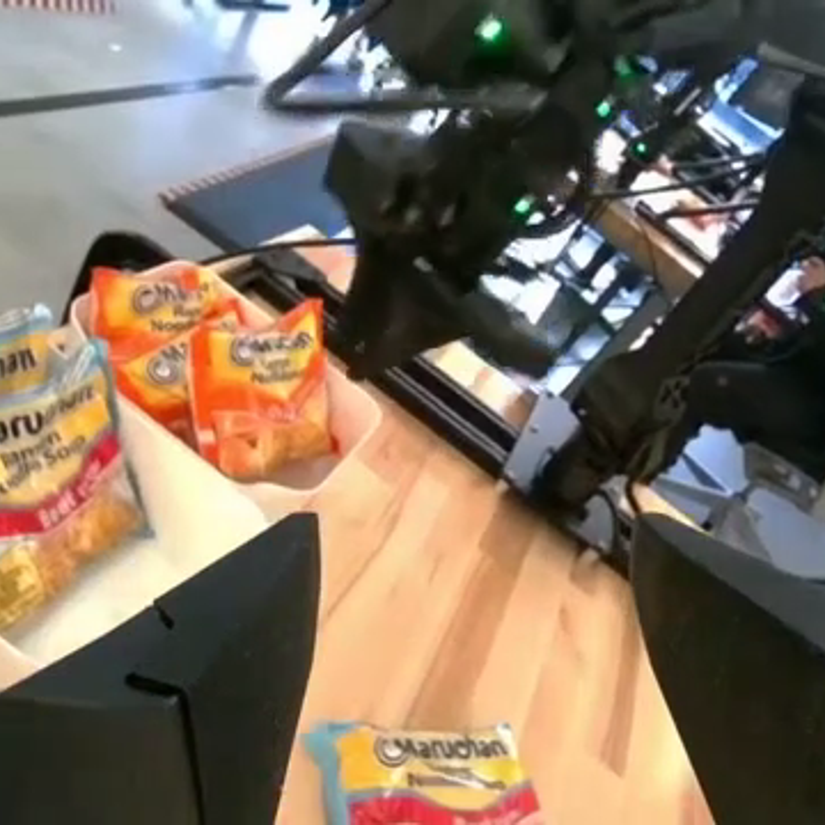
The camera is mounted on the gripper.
**Question:** Do I correct left or right to get aligned with the orange-edged Maruchan noodle packet at (255, 370)?
**Answer:** Left

**Question:** How far does the arm still need to advance before the fingertips are even with the orange-edged Maruchan noodle packet at (255, 370)? Answer in mm.
**Answer:** 369 millimetres

